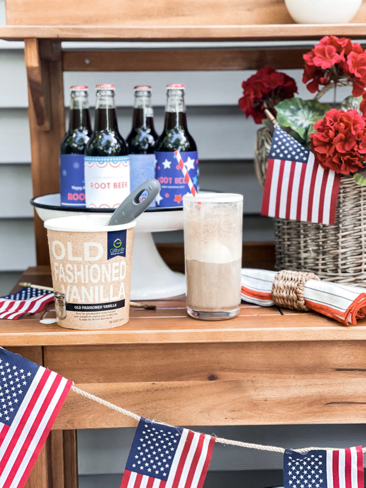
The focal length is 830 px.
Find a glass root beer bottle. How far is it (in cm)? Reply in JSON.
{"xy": [106, 157], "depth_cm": 116.9}
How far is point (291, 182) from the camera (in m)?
1.183
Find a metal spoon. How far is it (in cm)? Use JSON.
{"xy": [135, 203], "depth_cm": 107.7}
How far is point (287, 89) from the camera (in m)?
1.302
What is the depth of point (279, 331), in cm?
105.5
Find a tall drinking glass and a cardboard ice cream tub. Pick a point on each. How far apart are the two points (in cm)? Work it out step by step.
Tall drinking glass: pixel (213, 255), depth ≈ 107.4 cm
Cardboard ice cream tub: pixel (90, 271), depth ≈ 104.7 cm
Difference across the image ≈ 15.8 cm
Depth difference = 107.4 − 104.7 = 2.7 cm
Straight-line distance = √(difference across the image² + depth difference²) = √(15.8² + 2.7²) = 16.0 cm
